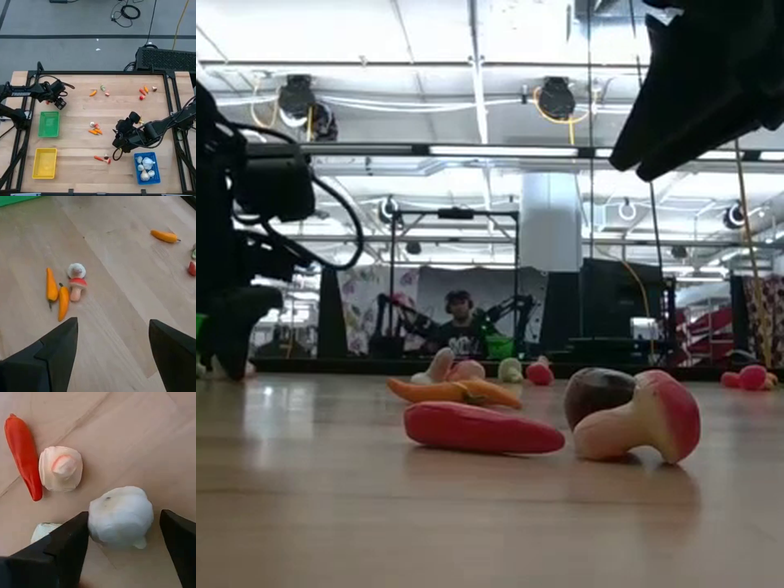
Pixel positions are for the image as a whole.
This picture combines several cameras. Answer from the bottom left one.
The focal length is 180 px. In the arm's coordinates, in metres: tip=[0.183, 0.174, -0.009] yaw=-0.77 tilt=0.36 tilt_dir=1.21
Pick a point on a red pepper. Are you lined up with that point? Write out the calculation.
Red pepper: at (23, 454)
Going straight down, the gripper lands at: (125, 522)
Gap right in the image ≈ -0.065 m
Gap up in the image ≈ 0.043 m
Image right, in the arm's axes = (cos(yaw), sin(yaw)) = (cos(-0.77), sin(-0.77)) = (0.718, -0.696)
Image up, in the arm's axes = (-sin(yaw), cos(yaw)) = (0.696, 0.718)
Move = gap right × image right + gap up × image up = -0.065 × (0.718, -0.696) + 0.043 × (0.696, 0.718) = (-0.017, 0.076) m
Goal = tip + move = (0.183, 0.174) + (-0.017, 0.076) = (0.166, 0.250) m
Length of the move = √((-0.017)² + 0.076²) = 0.078 m
Lined up (within 0.02 m)? 0.078 ≥ 0.02, so no
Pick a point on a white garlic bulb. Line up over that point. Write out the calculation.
White garlic bulb: at (121, 516)
Going straight down, the gripper lands at: (125, 522)
Gap right in the image ≈ -0.001 m
Gap up in the image ≈ 0.007 m
Image right, in the arm's axes = (cos(yaw), sin(yaw)) = (cos(-0.77), sin(-0.77)) = (0.718, -0.696)
Image up, in the arm's axes = (-sin(yaw), cos(yaw)) = (0.696, 0.718)
Move = gap right × image right + gap up × image up = -0.001 × (0.718, -0.696) + 0.007 × (0.696, 0.718) = (0.004, 0.006) m
Goal = tip + move = (0.183, 0.174) + (0.004, 0.006) = (0.187, 0.180) m
Length of the move = √(0.004² + 0.006²) = 0.007 m
Lined up already (within 0.02 m)? 0.007 < 0.02, so yes
